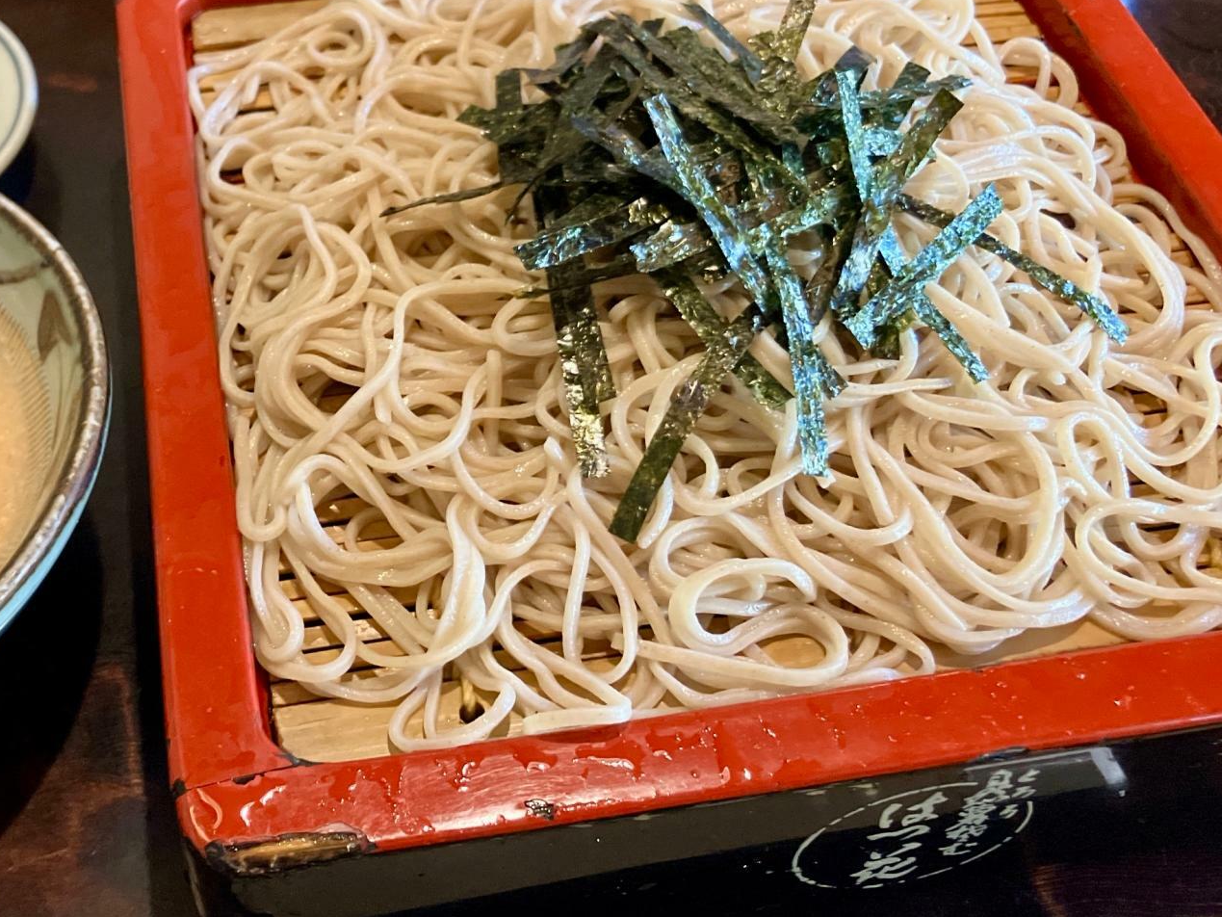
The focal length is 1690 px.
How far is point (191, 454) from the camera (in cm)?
31.1
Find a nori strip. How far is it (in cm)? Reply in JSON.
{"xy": [1033, 272], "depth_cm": 32.4}
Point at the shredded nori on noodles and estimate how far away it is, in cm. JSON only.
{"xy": [735, 216], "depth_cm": 32.0}
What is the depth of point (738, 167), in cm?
32.6
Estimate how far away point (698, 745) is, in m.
0.273
